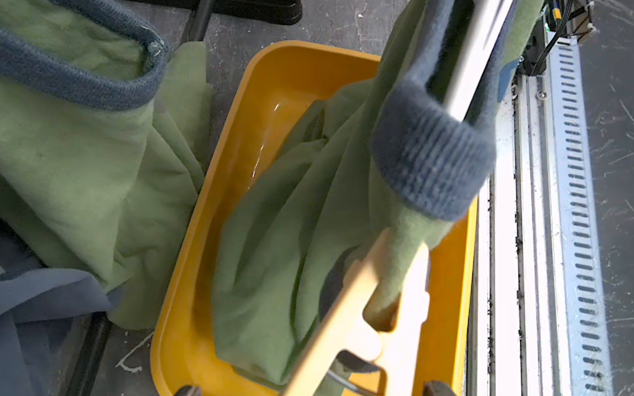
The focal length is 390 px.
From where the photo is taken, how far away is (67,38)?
15.5 centimetres

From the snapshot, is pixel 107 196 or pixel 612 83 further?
pixel 612 83

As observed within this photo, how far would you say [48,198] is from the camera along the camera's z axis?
17.8cm

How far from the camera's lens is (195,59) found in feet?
1.476

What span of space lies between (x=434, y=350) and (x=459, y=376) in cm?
3.7

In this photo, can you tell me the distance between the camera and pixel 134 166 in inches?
8.74

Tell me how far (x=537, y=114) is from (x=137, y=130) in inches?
18.33

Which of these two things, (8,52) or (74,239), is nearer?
(8,52)

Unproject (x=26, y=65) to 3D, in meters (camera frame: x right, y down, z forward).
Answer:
(-0.099, -0.042, 0.129)

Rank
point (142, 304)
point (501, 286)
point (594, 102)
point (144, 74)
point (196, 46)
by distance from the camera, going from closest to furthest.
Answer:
1. point (144, 74)
2. point (142, 304)
3. point (501, 286)
4. point (196, 46)
5. point (594, 102)

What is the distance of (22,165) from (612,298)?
502 mm

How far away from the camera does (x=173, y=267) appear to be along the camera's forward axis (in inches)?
13.89

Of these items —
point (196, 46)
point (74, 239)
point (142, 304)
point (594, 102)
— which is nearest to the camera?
point (74, 239)

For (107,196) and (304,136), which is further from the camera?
(304,136)

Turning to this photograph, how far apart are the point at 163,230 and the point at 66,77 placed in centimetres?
21.1

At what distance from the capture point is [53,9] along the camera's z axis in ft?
0.472

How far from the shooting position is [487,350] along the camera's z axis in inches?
15.26

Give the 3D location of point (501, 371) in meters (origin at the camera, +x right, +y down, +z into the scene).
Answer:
(0.178, 0.156, 0.380)

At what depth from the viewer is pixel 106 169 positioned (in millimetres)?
201

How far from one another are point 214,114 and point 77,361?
27.9 cm

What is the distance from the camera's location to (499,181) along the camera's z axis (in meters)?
0.450

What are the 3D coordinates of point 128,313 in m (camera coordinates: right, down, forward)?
(-0.173, 0.099, 0.355)

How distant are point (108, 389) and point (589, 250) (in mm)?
504
